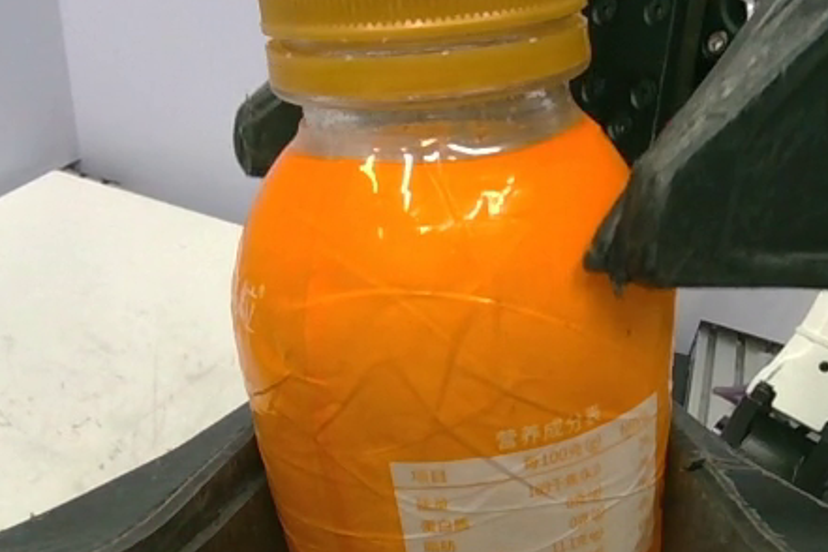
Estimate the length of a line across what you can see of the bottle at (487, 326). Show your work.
Actual span: about 5.5 cm
Opposite edges: (240, 348), (670, 310)
Span in the image = sqrt((670 - 240)^2 + (348 - 310)^2) = 432 px
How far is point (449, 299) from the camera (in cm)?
8.9
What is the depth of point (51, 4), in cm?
84.5
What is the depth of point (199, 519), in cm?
9.3
